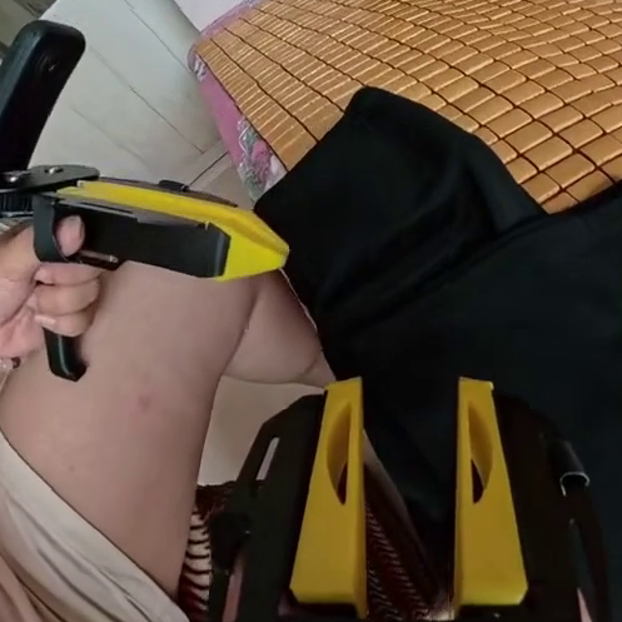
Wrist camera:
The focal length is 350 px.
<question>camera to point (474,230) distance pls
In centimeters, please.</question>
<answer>22.6 cm.</answer>
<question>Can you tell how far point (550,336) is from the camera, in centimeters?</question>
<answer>17.7 cm.</answer>
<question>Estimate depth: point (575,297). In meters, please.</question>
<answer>0.178 m.</answer>
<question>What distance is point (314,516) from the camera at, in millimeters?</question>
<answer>68 mm.</answer>
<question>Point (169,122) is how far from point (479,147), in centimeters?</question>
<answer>134.1 cm.</answer>
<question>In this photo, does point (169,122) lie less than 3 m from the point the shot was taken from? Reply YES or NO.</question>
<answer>YES.</answer>
